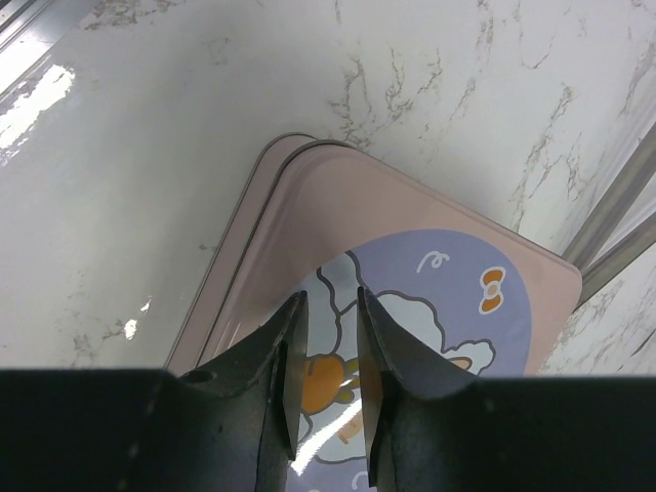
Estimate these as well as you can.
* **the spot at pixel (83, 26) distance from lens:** 138 millimetres
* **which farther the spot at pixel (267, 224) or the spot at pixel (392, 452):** the spot at pixel (267, 224)
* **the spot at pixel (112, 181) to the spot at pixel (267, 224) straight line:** 73 millimetres
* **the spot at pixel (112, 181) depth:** 160 millimetres
